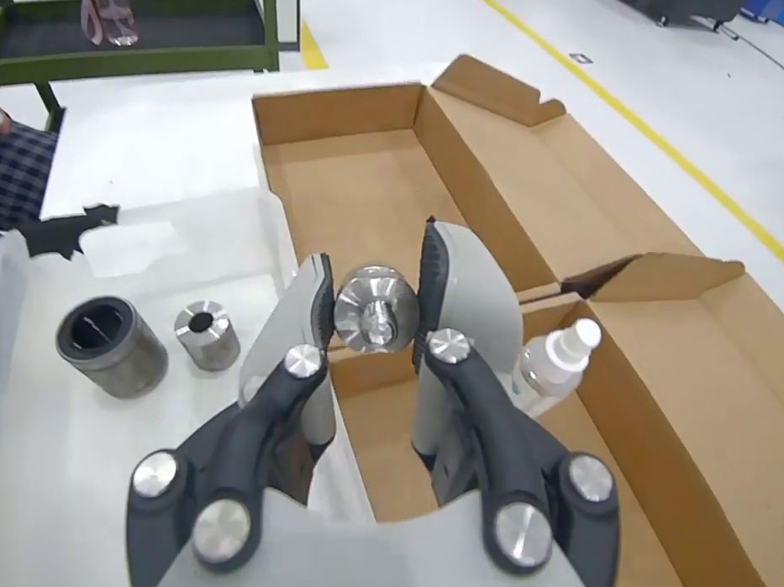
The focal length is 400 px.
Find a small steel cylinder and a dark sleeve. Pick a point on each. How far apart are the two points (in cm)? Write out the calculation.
Small steel cylinder: at (207, 337), depth ≈ 29.4 cm
Dark sleeve: at (111, 345), depth ≈ 26.1 cm
Difference across the image ≈ 4.9 cm
Depth difference = 29.4 - 26.1 = 3.3 cm
Total distance = √(difference across the image² + depth difference²) = √(4.9² + 3.3²) = 5.9 cm
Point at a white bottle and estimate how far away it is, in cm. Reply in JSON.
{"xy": [551, 361], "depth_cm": 23.5}
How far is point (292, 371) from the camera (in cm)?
8.6
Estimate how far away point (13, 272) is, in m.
0.274
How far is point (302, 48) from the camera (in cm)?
194.3
